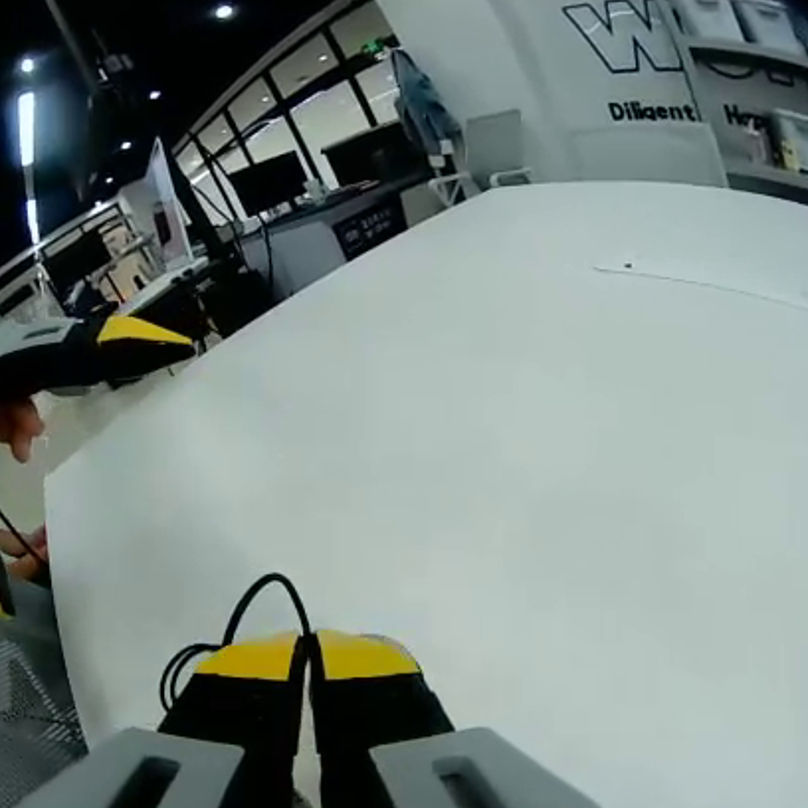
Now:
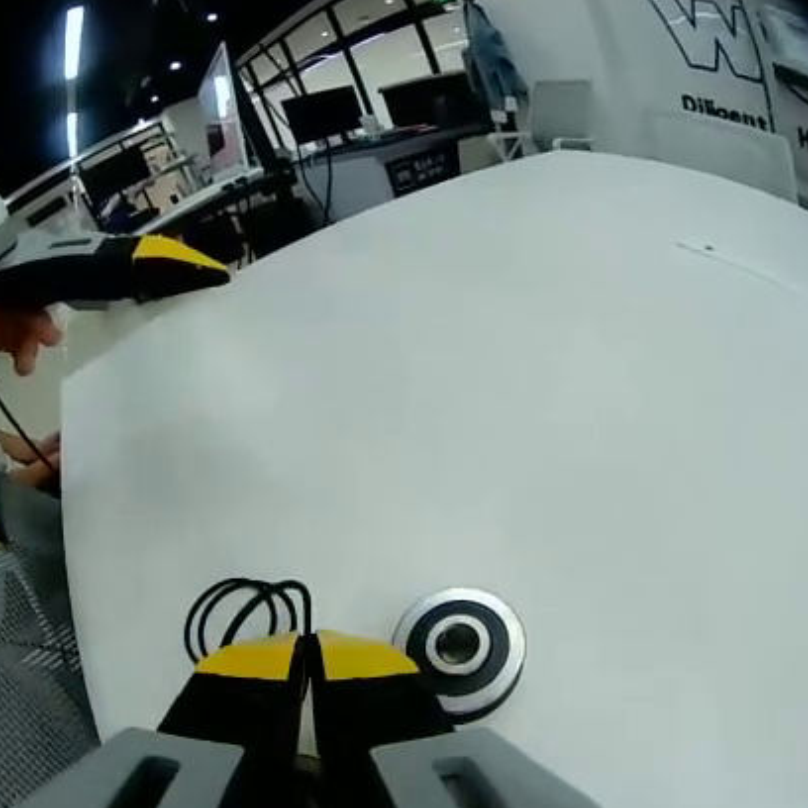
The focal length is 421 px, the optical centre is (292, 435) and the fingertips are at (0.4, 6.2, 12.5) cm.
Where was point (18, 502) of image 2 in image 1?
[18, 590]
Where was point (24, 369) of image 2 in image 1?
[21, 456]
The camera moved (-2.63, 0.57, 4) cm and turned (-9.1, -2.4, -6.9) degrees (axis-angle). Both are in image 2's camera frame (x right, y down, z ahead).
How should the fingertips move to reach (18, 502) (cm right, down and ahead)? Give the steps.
In image 1: (18, 590)
Lens distortion: too large to triangulate
Depth ~ 25.3 cm
Right of the camera ~ -19.7 cm
Down from the camera ~ 4.8 cm
Offset = (right, down, depth) - fingertips = (-19.7, 4.8, 25.3) - (0.4, 6.2, 12.5) = (-20.1, -1.4, 12.8) cm
Between the fingers? no
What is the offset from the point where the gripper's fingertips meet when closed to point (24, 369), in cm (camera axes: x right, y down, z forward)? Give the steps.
In image 1: (21, 456)
Lens distortion: too large to triangulate
Depth ~ 21.1 cm
Right of the camera ~ -15.9 cm
Down from the camera ~ -3.9 cm
Offset = (right, down, depth) - fingertips = (-15.9, -3.9, 21.1) - (0.4, 6.2, 12.5) = (-16.3, -10.1, 8.6) cm
Between the fingers? no
